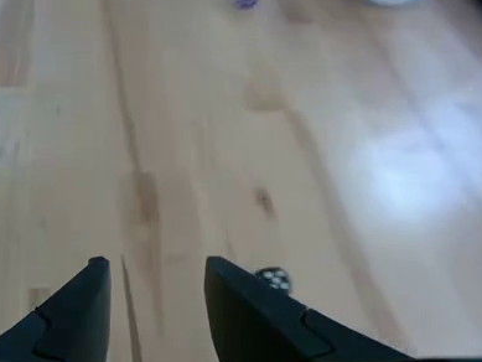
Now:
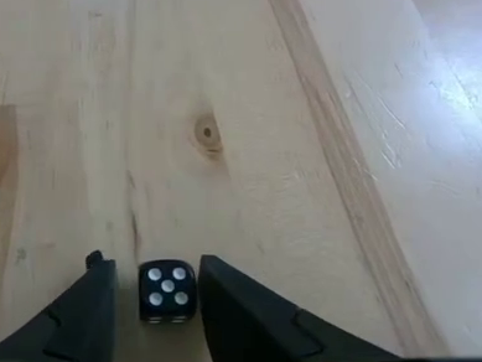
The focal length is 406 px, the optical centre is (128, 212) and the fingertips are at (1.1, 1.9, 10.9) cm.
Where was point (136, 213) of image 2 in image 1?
[231, 243]
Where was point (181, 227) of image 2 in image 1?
[255, 252]
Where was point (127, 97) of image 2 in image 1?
[217, 173]
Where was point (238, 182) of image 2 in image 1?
[284, 228]
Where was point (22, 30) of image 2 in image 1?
[150, 128]
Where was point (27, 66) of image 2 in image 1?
[156, 149]
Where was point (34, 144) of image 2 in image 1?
[166, 196]
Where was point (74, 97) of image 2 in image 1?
[187, 170]
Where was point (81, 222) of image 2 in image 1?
[198, 245]
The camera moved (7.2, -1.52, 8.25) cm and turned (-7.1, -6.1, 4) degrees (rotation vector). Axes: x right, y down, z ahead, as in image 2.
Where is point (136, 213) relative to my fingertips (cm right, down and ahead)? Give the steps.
Match in image 1: (231, 243)
Lens distortion: small
Without the rotation = (231, 243) rotated by (7.1, 6.1, -4) degrees = (279, 184)
Shift in x = 279 - 136 = 143 px
Pixels from centre = 279 - 128 = 151 px
Depth = (focal length · move right - pixels from centre · move ahead) / shift = (406 · 7.2 - 151 · 8.25) / 143 = (2923.2 - 1245.75) / 143 = 1677.45 / 143 = 11.7 cm
Right of the camera = (x - centre x) · depth / focal length = (136 - 128) · 11.7 / 406 = 0.2 cm
Down from the camera = (y - centre y) · depth / focal length = (213 - 212) · 11.7 / 406 = 0.0 cm
Offset = (right, down, depth) - fingertips = (0.2, 0.0, 11.7) - (1.1, 1.9, 10.9) = (-0.9, -1.9, 0.8) cm
Is that point where the fingertips would close? maybe
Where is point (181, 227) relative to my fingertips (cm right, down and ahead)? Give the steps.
Match in image 1: (255, 252)
Lens distortion: small
Without the rotation = (255, 252) rotated by (7.1, 6.1, -4) degrees = (305, 191)
Shift in x = 305 - 181 = 124 px
Pixels from centre = 305 - 128 = 177 px
Depth = (focal length · move right - pixels from centre · move ahead) / shift = (406 · 7.2 - 177 · 8.25) / 124 = (2923.2 - 1460.25) / 124 = 1462.95 / 124 = 11.8 cm
Right of the camera = (x - centre x) · depth / focal length = (181 - 128) · 11.8 / 406 = 1.5 cm
Down from the camera = (y - centre y) · depth / focal length = (227 - 212) · 11.8 / 406 = 0.4 cm
Offset = (right, down, depth) - fingertips = (1.5, 0.4, 11.8) - (1.1, 1.9, 10.9) = (0.4, -1.5, 0.9) cm
Is that point where the fingertips would close? maybe
